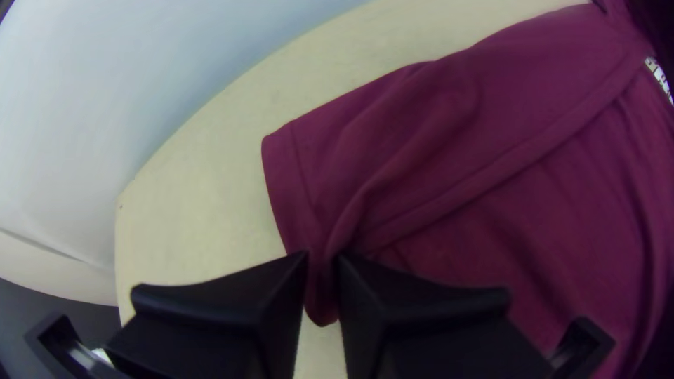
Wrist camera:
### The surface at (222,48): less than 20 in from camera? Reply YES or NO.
YES

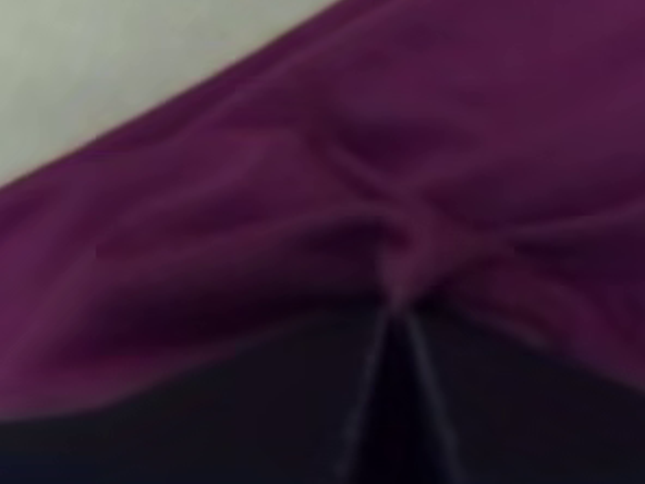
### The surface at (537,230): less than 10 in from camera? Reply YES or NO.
YES

